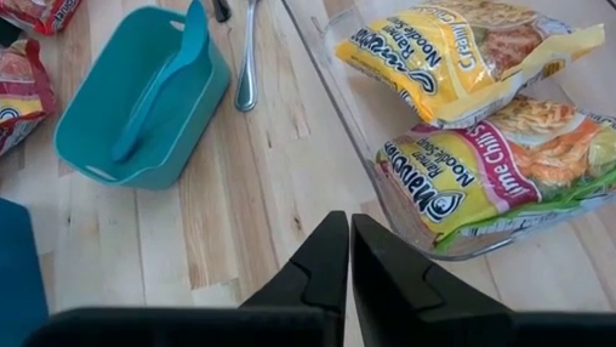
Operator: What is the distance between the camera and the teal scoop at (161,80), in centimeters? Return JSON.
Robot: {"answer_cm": 33.9}
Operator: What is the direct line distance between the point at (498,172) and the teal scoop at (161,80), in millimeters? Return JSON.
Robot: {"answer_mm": 276}
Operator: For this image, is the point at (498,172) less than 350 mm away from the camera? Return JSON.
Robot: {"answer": true}
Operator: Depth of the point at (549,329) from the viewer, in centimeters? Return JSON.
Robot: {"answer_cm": 3.4}
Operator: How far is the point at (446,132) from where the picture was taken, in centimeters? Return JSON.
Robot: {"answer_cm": 24.5}
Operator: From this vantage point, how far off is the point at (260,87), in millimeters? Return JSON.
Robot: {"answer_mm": 364}
